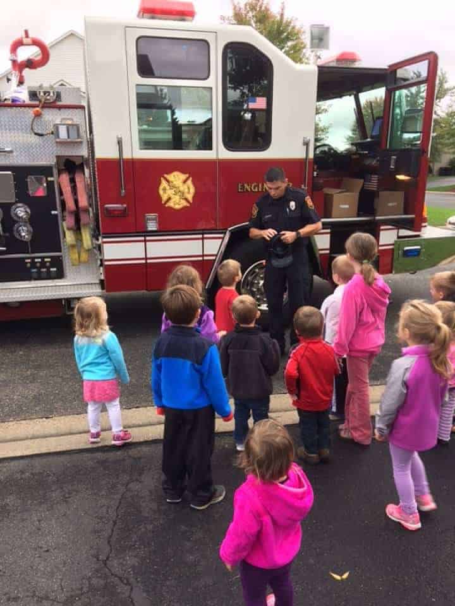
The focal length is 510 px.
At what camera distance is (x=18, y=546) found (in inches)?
103

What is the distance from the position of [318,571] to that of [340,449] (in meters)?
1.12

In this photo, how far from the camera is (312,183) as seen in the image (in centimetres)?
576

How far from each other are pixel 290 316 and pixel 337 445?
1.77m

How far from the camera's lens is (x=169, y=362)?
2.67 meters

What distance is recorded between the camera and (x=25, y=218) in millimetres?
5047

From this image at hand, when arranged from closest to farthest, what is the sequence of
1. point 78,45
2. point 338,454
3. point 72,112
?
point 338,454
point 72,112
point 78,45

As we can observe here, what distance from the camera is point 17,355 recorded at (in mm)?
5109

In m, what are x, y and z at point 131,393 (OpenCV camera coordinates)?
(-0.80, 0.76, 4.29)

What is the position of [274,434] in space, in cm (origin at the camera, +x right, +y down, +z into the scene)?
(16, 45, 177)

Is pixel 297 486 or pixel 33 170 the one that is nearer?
pixel 297 486

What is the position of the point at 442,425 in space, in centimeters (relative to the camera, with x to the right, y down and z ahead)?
(148, 84, 353)

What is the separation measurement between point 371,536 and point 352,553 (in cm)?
18

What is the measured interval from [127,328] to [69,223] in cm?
139

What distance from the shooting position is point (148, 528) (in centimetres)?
273

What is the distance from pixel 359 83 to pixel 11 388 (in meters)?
5.43

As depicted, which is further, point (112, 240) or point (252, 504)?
point (112, 240)

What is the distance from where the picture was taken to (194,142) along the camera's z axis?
5.14 m

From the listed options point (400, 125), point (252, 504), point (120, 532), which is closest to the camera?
point (252, 504)

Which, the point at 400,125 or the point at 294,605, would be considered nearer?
the point at 294,605

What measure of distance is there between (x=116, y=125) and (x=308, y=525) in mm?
3871

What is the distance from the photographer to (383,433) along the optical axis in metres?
2.63

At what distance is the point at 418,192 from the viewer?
232 inches
